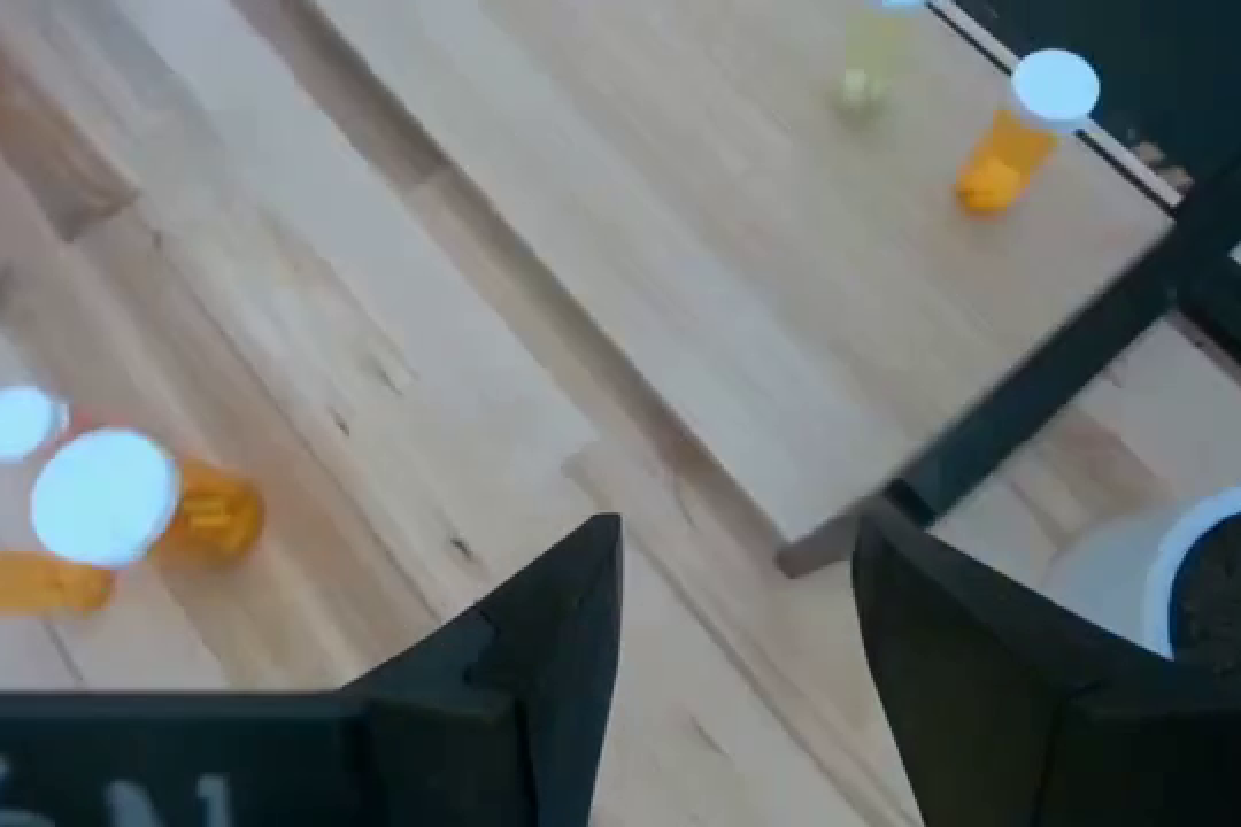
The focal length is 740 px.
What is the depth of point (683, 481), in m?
0.305
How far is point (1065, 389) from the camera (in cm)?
12.9
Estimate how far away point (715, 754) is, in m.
0.278
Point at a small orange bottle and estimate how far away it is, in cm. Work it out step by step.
Location: (1053, 81)
Edge pixels: (990, 212), (1073, 53)
Size in the image = √((1073 - 990)² + (212 - 53)²) = 179 px
Actual size ≈ 6.0 cm
Depth = focal length · actual size / size in the image = 740 · 6.0 / 179 = 24.8 cm
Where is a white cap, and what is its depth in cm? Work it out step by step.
Location: (106, 485)
Edge pixels: (31, 498), (178, 498)
Size in the image = 178 - 31 = 147 px
Actual size ≈ 4.8 cm
Depth = focal length · actual size / size in the image = 740 · 4.8 / 147 = 24.2 cm
